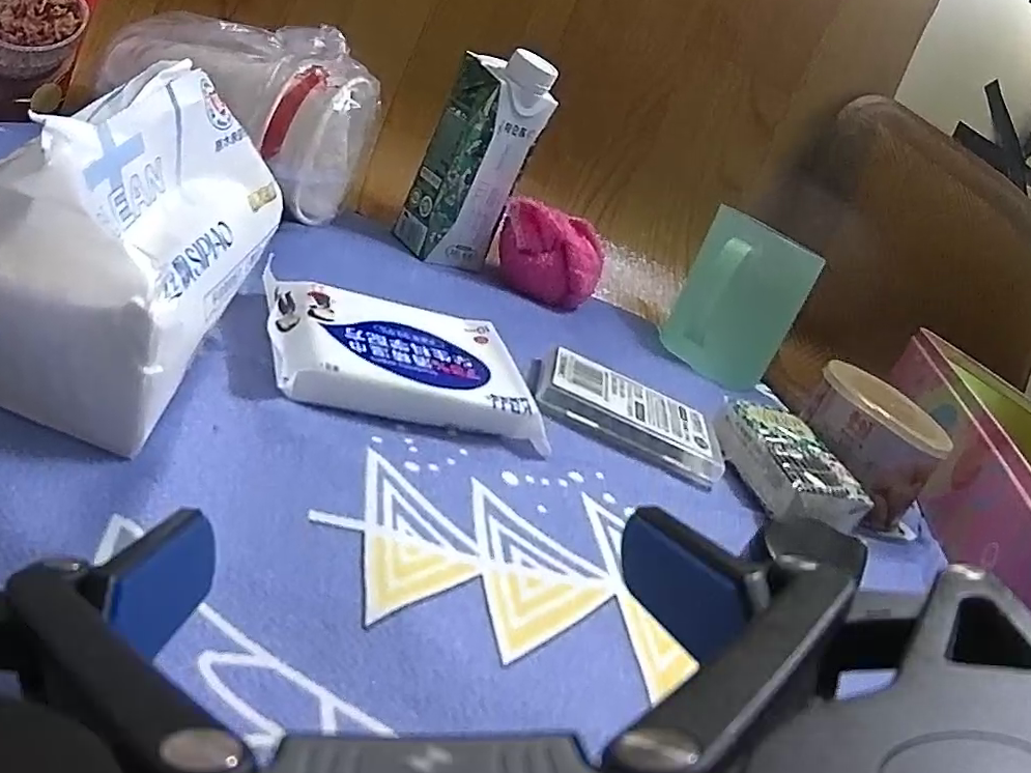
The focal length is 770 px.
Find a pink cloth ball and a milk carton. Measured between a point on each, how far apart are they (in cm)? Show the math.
Pink cloth ball: at (550, 251), depth ≈ 43.3 cm
Milk carton: at (478, 158), depth ≈ 41.5 cm
Difference across the image ≈ 6.5 cm
Depth difference = 43.3 − 41.5 = 1.8 cm
Distance = √(difference across the image² + depth difference²) = √(6.5² + 1.8²) = 6.7 cm
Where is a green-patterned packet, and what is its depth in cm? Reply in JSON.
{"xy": [794, 458], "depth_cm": 31.0}
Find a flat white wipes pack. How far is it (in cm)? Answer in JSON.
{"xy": [400, 365], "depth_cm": 26.6}
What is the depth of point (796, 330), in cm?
54.8
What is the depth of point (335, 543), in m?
0.20
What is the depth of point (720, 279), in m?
0.43
